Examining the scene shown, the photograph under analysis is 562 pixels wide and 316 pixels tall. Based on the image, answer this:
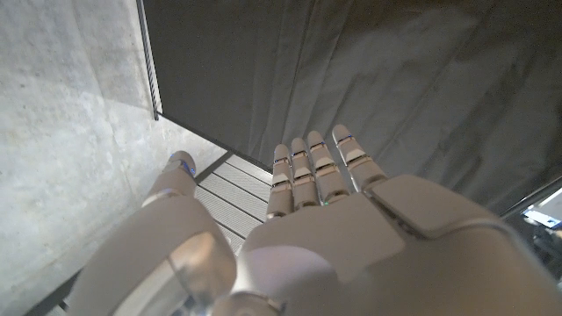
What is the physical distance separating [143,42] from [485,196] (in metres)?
1.49

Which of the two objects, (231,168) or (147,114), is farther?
(231,168)

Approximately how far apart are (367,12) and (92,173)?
4.434 feet

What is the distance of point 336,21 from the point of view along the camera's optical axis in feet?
1.87

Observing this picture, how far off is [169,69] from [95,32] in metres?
0.28

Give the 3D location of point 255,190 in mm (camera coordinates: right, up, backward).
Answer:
(-205, -242, -1844)

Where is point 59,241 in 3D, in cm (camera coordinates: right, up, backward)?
(-110.0, -36.6, -99.0)

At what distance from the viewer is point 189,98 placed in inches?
39.04

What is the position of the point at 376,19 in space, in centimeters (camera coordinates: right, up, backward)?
(26.9, 35.7, -52.9)

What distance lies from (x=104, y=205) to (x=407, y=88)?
1.55 m

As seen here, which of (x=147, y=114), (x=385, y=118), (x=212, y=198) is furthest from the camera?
(x=212, y=198)

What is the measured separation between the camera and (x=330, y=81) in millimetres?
652

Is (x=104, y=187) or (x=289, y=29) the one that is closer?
(x=289, y=29)

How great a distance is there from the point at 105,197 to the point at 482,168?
66.03 inches

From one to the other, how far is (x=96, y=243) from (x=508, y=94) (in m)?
1.88

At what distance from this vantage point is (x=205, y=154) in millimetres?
1852

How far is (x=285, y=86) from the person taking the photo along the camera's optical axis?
73.2cm

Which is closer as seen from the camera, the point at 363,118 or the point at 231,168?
the point at 363,118

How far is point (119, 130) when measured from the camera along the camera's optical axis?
1046mm

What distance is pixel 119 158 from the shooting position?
3.627 feet

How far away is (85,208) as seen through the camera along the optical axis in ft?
3.42

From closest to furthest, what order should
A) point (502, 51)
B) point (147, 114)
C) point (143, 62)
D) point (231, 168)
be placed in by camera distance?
point (502, 51), point (143, 62), point (147, 114), point (231, 168)

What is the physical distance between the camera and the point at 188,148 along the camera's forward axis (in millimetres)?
1598
